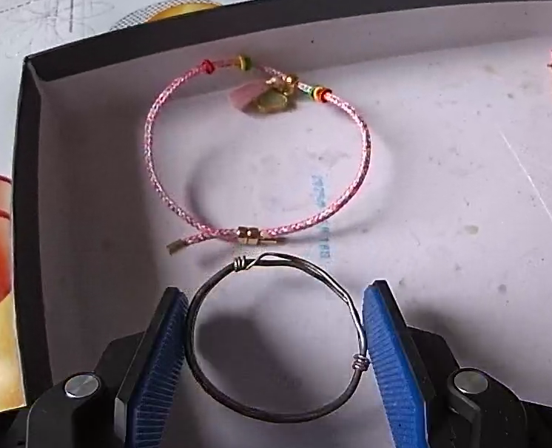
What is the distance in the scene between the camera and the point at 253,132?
167 millimetres

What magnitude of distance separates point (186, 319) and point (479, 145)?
129mm

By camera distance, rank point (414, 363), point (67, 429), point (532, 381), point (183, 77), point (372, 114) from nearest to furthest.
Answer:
point (67, 429), point (414, 363), point (532, 381), point (183, 77), point (372, 114)

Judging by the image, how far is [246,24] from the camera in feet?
0.51

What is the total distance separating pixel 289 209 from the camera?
0.15m

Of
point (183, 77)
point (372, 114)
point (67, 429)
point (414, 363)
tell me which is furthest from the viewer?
point (372, 114)

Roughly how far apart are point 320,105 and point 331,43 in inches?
1.06

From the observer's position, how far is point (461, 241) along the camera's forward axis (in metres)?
0.15

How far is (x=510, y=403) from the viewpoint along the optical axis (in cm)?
6.9

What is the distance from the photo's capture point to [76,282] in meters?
0.14

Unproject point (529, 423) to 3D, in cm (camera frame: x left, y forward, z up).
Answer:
(-4.7, 7.0, -3.8)

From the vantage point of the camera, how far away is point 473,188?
15.9 centimetres

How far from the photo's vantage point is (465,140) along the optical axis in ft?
0.56

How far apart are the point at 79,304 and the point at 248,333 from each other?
0.05 m

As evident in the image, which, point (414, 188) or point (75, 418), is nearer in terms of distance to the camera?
point (75, 418)

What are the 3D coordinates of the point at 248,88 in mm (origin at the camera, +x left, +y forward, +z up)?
(11, 174, 53)

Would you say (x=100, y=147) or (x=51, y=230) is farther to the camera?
(x=100, y=147)

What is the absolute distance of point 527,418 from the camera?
0.235 feet

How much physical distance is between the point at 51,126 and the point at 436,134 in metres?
0.15

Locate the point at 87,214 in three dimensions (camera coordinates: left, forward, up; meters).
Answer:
(0.066, 0.150, 0.002)

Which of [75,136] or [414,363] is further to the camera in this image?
[75,136]

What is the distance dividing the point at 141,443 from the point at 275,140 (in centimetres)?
11.9

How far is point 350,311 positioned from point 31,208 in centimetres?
9.9
